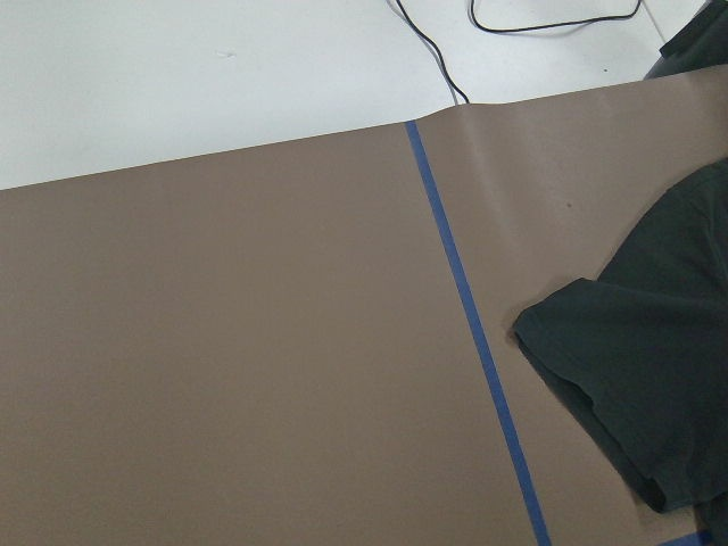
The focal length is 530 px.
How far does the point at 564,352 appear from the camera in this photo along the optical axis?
435 mm

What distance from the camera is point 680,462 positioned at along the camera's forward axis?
41.2 centimetres

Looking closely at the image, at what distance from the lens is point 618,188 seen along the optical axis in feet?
1.626

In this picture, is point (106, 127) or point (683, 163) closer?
point (683, 163)

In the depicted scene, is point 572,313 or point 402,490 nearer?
point 402,490

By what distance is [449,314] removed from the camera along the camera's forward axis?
442 mm

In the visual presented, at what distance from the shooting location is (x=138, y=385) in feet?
1.327

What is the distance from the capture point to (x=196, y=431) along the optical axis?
397 millimetres

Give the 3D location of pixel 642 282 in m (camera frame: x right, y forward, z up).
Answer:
(0.243, 0.464, -0.006)

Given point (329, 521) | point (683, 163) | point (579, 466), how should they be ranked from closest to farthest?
point (329, 521), point (579, 466), point (683, 163)

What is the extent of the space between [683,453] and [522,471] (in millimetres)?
130

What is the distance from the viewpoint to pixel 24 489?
1.231ft

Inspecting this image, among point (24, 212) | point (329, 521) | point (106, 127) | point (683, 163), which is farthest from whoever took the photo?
point (106, 127)

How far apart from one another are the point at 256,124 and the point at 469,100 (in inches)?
10.10

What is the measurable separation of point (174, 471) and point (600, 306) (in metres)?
0.361

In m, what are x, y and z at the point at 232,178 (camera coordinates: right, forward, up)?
(-0.116, 0.467, 0.087)

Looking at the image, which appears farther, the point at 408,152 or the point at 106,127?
the point at 106,127

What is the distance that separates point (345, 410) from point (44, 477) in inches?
8.70

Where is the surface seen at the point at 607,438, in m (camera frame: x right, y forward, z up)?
(0.193, 0.418, -0.129)

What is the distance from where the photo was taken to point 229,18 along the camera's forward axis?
0.650 m

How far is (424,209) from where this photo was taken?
0.471m

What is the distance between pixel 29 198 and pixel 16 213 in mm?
16

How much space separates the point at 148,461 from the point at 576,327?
0.352 m
